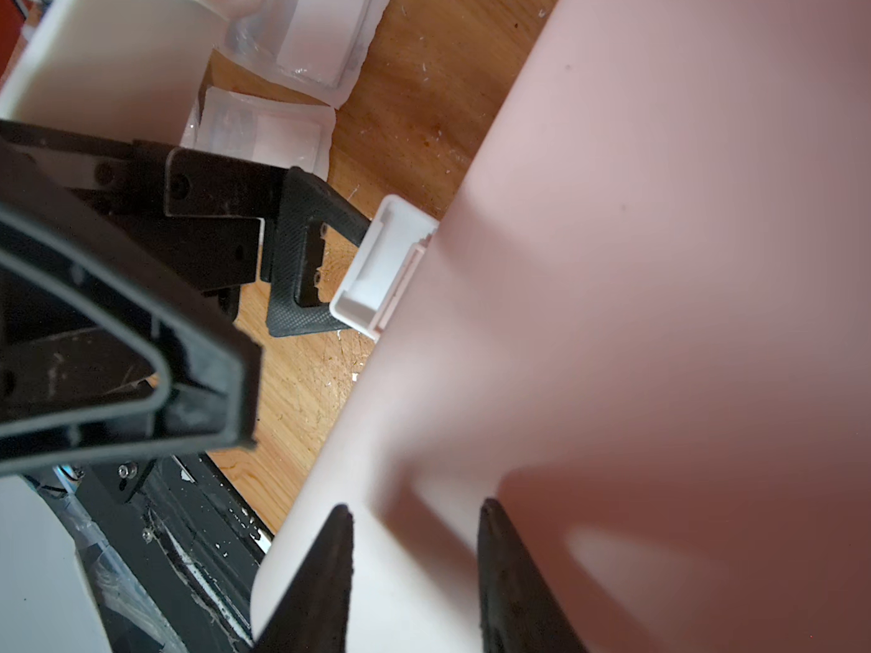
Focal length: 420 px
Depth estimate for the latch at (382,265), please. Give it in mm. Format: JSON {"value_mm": 119}
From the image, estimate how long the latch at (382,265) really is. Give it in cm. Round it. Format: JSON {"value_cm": 4}
